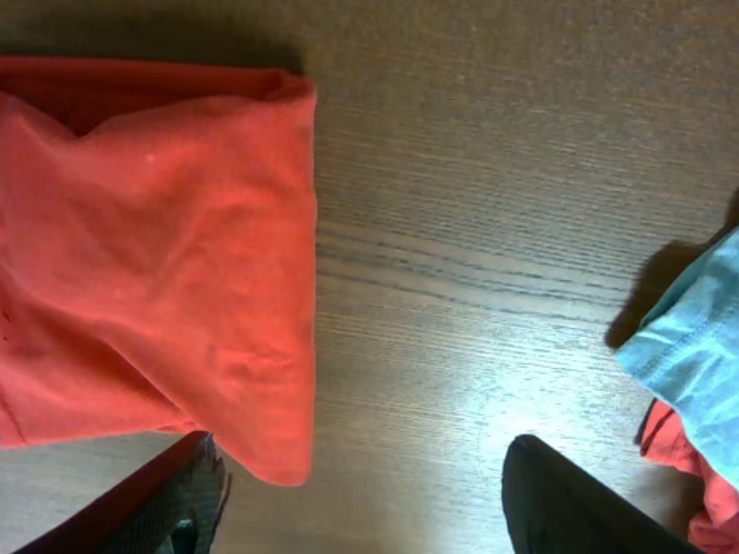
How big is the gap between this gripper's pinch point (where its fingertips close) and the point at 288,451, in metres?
0.183

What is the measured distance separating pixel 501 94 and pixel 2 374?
272 mm

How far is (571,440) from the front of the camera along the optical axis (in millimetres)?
282

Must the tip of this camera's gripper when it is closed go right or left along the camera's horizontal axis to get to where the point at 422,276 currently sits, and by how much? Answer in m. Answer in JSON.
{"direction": "right", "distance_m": 0.027}

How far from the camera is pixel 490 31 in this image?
197 millimetres

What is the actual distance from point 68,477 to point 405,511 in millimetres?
213

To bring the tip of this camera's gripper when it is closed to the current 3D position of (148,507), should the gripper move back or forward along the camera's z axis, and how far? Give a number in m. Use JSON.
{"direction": "back", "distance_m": 0.029}

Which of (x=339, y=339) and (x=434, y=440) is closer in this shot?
(x=339, y=339)

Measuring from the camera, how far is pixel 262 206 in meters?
0.203

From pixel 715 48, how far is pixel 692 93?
17mm

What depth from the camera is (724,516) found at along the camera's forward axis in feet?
0.878

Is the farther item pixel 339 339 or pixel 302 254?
pixel 339 339

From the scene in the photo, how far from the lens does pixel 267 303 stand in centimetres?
22.3

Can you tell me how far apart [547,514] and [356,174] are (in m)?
0.171

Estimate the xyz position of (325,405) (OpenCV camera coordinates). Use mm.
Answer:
(-24, 71, 277)

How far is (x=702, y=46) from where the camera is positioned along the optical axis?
197mm

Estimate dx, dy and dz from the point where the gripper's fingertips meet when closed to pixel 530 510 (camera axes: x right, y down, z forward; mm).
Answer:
(29, 4, -11)

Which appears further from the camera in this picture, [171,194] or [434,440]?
[434,440]

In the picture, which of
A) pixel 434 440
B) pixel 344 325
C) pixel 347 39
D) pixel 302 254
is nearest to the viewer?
pixel 347 39

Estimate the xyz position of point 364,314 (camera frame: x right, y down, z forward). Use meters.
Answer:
(-0.003, 0.019, 0.252)

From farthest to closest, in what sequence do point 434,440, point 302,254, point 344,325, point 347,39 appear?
1. point 434,440
2. point 344,325
3. point 302,254
4. point 347,39

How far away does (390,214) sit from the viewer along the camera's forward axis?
0.755 feet

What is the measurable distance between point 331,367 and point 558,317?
0.118m

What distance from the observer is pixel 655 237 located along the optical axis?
9.07 inches

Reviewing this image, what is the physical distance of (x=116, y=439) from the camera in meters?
0.293

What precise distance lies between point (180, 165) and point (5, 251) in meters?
0.099

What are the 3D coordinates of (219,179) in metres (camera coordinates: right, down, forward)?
(-0.060, -0.039, 0.197)
